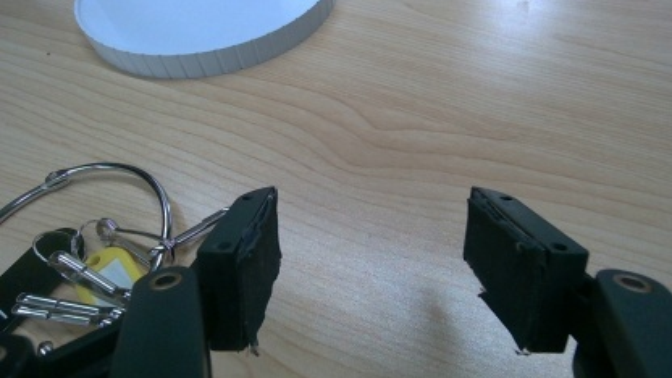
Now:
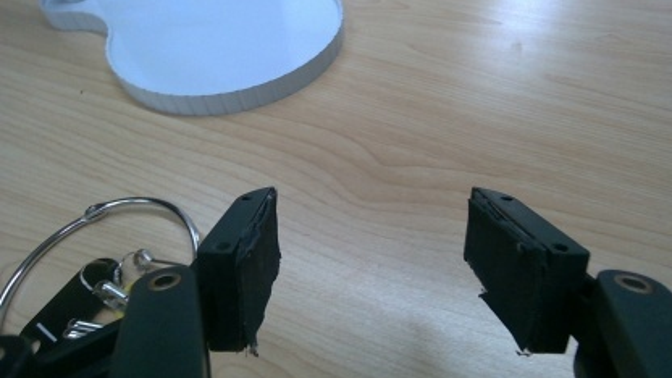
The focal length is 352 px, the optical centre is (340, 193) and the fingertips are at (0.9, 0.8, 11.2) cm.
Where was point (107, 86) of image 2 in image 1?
[76, 47]
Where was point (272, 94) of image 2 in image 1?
[255, 55]
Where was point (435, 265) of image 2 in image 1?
[431, 235]
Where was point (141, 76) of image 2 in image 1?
[112, 35]
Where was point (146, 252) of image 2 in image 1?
[110, 221]
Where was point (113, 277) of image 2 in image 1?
[71, 247]
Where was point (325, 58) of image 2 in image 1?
[314, 17]
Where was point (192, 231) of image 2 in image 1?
[164, 200]
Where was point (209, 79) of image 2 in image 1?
[185, 39]
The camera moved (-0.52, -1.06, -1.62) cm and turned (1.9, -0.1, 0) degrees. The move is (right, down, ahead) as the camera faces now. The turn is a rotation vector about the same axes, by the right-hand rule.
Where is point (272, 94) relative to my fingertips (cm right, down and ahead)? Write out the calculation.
Same point in image 1: (255, 55)
Lens distortion: small
Without the rotation = (255, 55) rotated by (-1.9, 0.1, 0) degrees = (257, 68)
Shift in y = 68 − 94 = -26 px
Pixels from centre = 68 − 193 = -125 px
Depth = (focal length × move down − pixels from centre × move ahead) ÷ shift = (352 × (-1.06) − (-125) × (-1.62)) ÷ (-26) = (-373.12 − 202.5) ÷ (-26) = -575.62 ÷ (-26) = 22.1 cm
Right of the camera = (x − centre x) × depth ÷ focal length = (272 − 340) × 22.1 ÷ 352 = -4.3 cm
Down from the camera = (y − centre y) × depth ÷ focal length = (94 − 193) × 22.1 ÷ 352 = -6.2 cm
Offset = (right, down, depth) − fingertips = (-4.3, -6.2, 22.1) − (0.9, 0.8, 11.2) = (-5.2, -7.0, 10.9) cm
Between the fingers? no
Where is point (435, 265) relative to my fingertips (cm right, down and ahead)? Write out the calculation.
Same point in image 1: (431, 235)
Lens distortion: small
Without the rotation = (431, 235) rotated by (-1.9, 0.1, 0) degrees = (432, 247)
Shift in y = 247 − 265 = -18 px
Pixels from centre = 247 − 193 = 54 px
Depth = (focal length × move down − pixels from centre × move ahead) ÷ shift = (352 × (-1.06) − 54 × (-1.62)) ÷ (-18) = (-373.12 − (-87.48)) ÷ (-18) = -285.64 ÷ (-18) = 15.9 cm
Right of the camera = (x − centre x) × depth ÷ focal length = (435 − 340) × 15.9 ÷ 352 = 4.3 cm
Down from the camera = (y − centre y) × depth ÷ focal length = (265 − 193) × 15.9 ÷ 352 = 3.3 cm
Offset = (right, down, depth) − fingertips = (4.3, 3.3, 15.9) − (0.9, 0.8, 11.2) = (3.4, 2.5, 4.7) cm
Between the fingers? no
